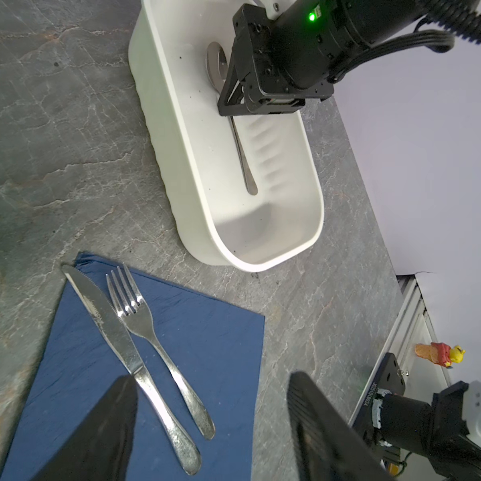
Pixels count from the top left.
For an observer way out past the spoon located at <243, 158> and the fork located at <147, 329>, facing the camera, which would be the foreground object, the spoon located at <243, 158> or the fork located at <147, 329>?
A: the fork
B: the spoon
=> B
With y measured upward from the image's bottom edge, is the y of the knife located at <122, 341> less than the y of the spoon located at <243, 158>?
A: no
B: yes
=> B
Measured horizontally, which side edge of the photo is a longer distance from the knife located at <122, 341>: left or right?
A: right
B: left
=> A
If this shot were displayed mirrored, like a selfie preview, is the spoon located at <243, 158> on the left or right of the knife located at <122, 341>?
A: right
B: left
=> B
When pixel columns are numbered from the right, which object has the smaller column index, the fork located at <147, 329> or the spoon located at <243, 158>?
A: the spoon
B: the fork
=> A
